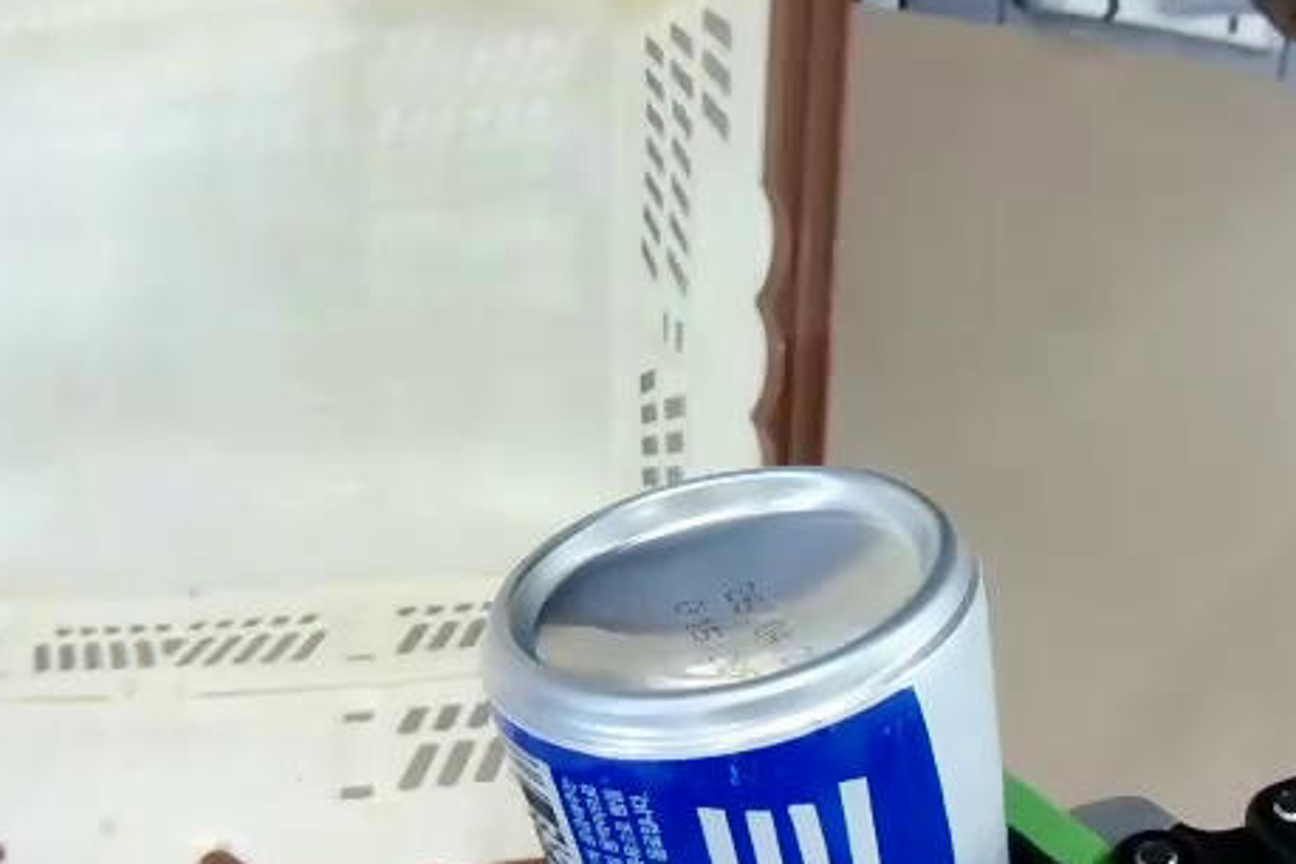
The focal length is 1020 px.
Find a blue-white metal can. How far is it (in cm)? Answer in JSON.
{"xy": [741, 681], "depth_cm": 8.5}
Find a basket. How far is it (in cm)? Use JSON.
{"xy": [331, 207], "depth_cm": 36.8}
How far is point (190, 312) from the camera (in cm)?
36.2
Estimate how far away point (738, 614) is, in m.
0.09
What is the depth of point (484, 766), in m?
0.28
